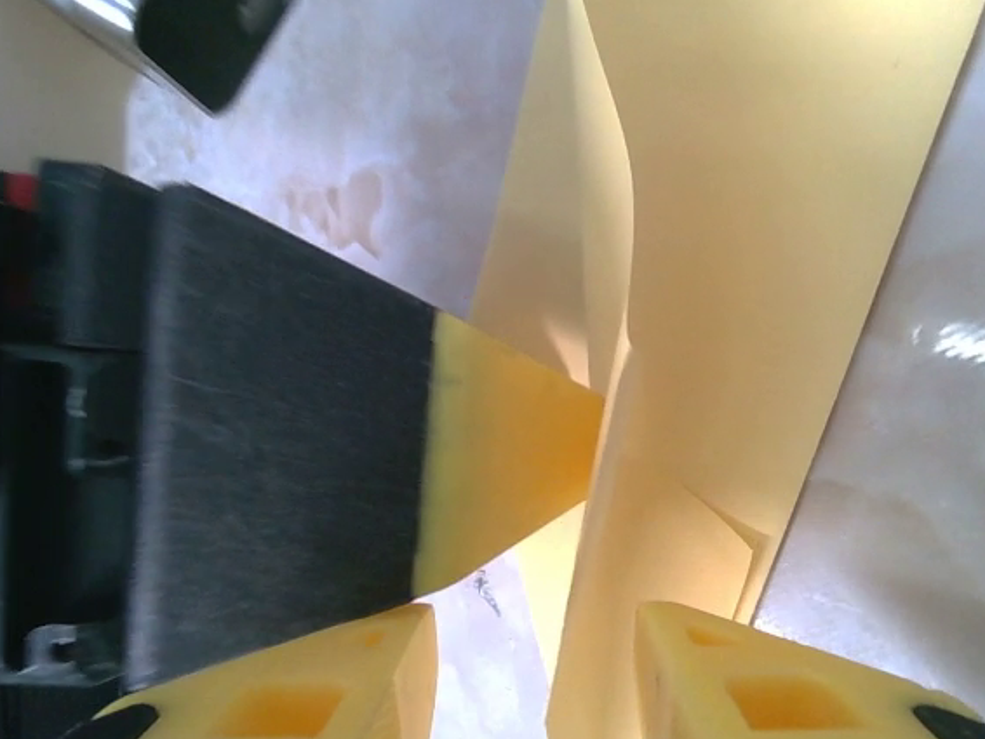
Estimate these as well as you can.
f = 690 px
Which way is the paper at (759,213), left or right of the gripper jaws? right
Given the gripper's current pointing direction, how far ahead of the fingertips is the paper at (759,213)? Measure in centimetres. about 4.7 centimetres
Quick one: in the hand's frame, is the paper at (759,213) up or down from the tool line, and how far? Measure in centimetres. up by 4.7 centimetres
